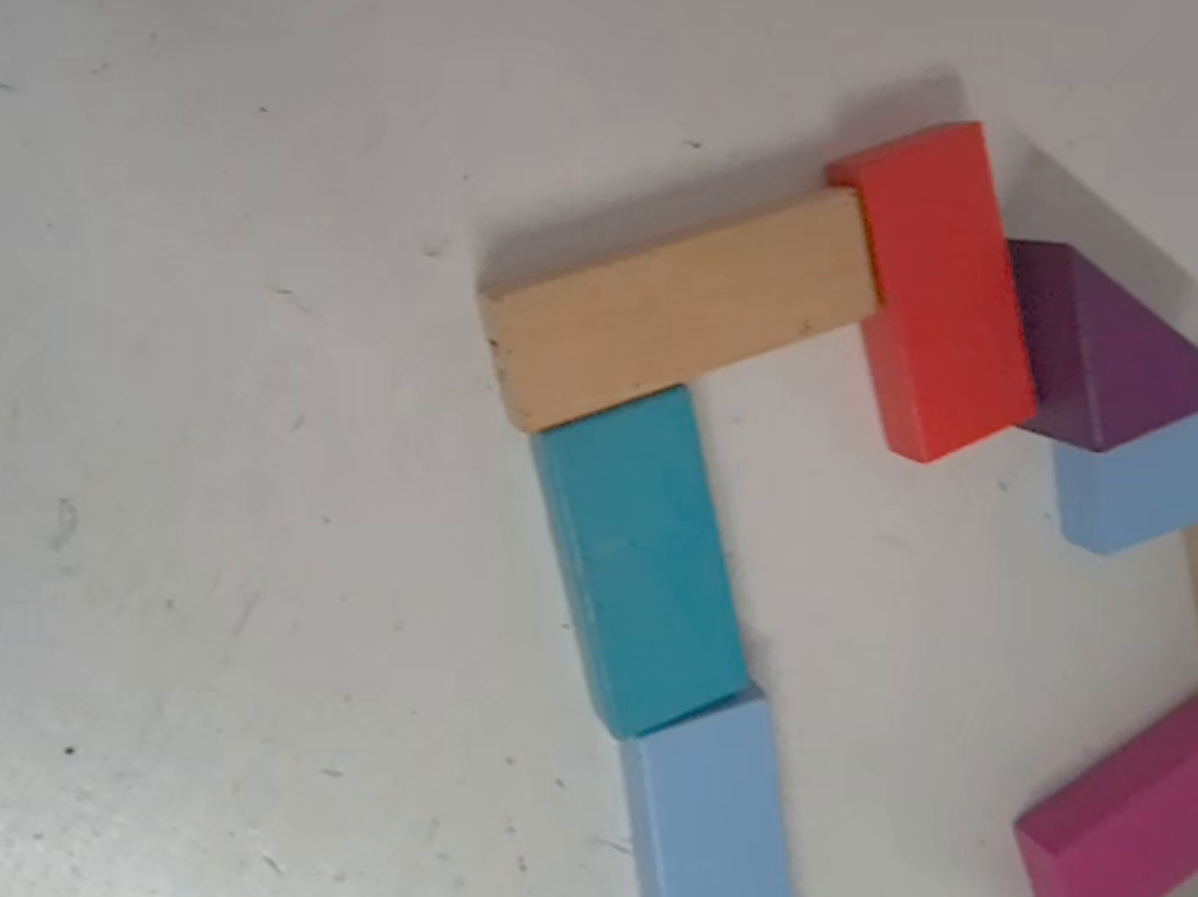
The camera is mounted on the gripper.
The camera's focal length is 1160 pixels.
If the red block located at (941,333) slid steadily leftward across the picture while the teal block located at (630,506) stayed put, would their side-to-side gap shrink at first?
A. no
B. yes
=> B. yes
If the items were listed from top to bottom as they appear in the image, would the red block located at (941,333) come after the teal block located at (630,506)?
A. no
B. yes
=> A. no
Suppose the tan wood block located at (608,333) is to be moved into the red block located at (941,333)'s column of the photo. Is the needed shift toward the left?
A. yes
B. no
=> B. no
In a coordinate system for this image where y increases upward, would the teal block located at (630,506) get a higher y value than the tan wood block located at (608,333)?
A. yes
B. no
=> B. no
